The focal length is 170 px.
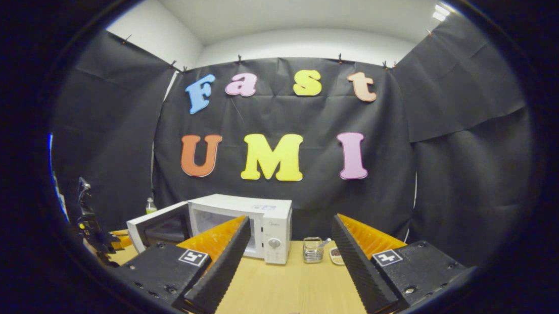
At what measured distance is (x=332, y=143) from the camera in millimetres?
904

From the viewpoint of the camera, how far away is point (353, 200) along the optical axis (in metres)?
0.825

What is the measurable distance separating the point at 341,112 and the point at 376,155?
35.2cm

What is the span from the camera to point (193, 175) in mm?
976

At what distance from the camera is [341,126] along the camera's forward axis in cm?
91.0

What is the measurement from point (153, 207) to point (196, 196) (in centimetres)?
36.5

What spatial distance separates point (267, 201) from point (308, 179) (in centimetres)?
27.5

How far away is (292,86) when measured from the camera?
998 mm

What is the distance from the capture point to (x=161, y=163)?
0.950 m

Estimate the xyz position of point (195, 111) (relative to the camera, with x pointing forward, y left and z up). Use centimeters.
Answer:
(106.7, 60.6, 38.2)

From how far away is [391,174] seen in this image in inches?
31.91

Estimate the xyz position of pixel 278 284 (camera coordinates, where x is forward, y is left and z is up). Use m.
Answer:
(0.361, 0.005, -0.437)

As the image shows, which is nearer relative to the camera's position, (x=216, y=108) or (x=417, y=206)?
(x=417, y=206)

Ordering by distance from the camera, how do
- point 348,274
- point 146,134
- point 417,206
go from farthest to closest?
point 146,134 → point 417,206 → point 348,274

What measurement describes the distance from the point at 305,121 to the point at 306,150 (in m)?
0.201

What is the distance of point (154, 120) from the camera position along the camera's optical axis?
3.313 feet

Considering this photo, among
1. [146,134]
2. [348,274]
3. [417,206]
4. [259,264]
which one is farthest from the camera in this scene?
[146,134]

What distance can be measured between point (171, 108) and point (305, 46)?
1223 millimetres

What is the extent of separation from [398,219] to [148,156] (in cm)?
174.1

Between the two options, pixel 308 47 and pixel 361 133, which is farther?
pixel 308 47

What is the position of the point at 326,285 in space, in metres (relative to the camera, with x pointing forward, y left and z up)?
(0.345, -0.144, -0.447)

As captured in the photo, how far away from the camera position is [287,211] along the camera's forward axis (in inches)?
22.10

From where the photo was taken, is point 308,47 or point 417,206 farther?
point 308,47
